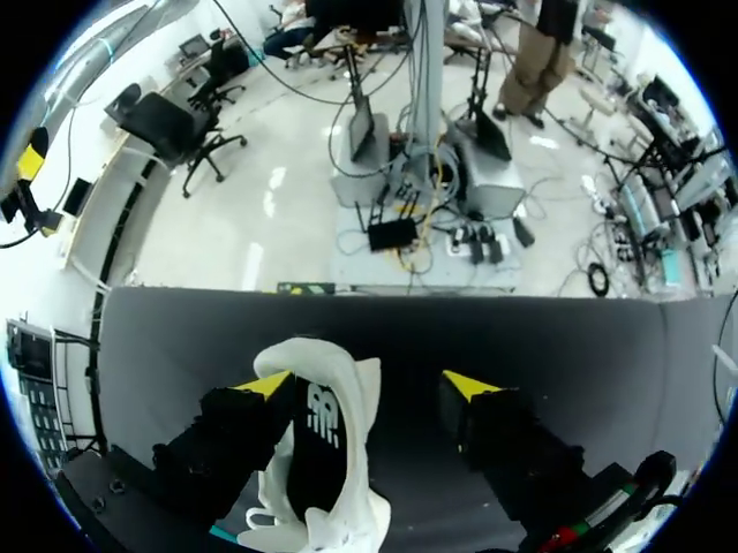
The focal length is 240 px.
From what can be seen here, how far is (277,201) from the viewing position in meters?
1.283

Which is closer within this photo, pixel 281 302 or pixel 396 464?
pixel 396 464

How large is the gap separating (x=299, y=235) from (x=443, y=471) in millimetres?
1171

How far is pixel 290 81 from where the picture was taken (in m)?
1.889

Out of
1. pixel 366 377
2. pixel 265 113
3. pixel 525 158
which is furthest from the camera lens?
pixel 265 113

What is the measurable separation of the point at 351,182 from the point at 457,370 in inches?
32.40

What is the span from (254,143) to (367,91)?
1032mm

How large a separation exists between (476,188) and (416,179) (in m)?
0.299

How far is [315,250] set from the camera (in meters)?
1.142

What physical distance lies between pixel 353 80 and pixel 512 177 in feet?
2.665

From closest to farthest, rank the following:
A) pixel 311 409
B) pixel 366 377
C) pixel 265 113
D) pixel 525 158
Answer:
pixel 311 409, pixel 366 377, pixel 525 158, pixel 265 113

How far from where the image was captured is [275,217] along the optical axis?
1.248 meters

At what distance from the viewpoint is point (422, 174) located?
949mm

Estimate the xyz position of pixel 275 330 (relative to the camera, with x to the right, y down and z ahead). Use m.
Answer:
(-0.107, 0.053, 0.257)

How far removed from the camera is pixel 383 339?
0.239 m

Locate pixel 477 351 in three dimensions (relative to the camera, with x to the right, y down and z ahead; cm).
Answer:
(10.8, 6.9, 22.1)

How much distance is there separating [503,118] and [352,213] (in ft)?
4.647

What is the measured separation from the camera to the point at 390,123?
1392mm

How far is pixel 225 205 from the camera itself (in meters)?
1.357

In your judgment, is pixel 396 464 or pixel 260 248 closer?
pixel 396 464

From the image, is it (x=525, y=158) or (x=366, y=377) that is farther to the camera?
(x=525, y=158)

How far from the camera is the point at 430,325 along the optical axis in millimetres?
237

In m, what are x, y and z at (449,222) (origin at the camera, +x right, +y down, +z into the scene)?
(0.332, -0.252, 0.965)
